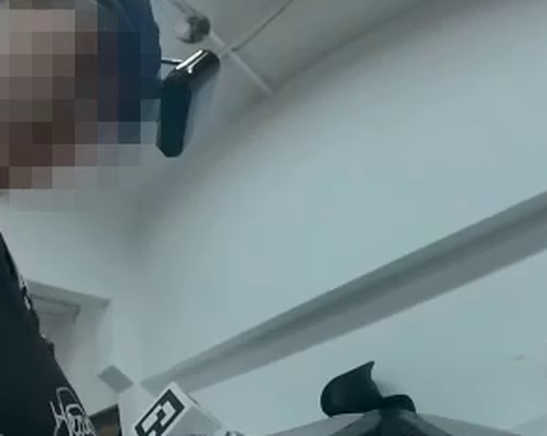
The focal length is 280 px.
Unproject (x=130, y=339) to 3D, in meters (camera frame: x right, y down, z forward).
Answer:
(-1.184, 0.879, 2.199)

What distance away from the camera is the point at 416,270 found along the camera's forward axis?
1.02 meters

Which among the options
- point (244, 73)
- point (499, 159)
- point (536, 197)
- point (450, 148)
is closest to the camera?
point (536, 197)

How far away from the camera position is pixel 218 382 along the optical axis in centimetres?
157.1

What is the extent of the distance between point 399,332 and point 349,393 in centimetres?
32.1

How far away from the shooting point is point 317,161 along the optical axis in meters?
1.49

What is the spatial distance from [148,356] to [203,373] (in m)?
0.53

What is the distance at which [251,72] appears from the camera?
2.00m

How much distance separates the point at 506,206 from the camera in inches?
30.23

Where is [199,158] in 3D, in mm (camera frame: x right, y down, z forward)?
(-587, -470, 2408)

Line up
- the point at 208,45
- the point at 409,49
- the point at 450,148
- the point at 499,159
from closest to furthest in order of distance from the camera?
the point at 499,159, the point at 450,148, the point at 409,49, the point at 208,45

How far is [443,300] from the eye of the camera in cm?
91.3

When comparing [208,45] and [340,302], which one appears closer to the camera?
[340,302]

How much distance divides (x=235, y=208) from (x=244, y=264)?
39.6 cm

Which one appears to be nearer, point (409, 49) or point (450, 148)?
point (450, 148)

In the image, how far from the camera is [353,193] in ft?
4.11

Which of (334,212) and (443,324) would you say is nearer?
(443,324)

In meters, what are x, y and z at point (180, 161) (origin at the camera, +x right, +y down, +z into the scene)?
(-0.801, -0.483, 2.627)

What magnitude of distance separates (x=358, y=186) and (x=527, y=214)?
727mm

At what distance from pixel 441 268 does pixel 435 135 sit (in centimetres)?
58.7

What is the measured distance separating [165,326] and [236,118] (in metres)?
1.54

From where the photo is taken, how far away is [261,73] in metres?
2.06

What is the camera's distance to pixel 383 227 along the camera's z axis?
3.537 ft
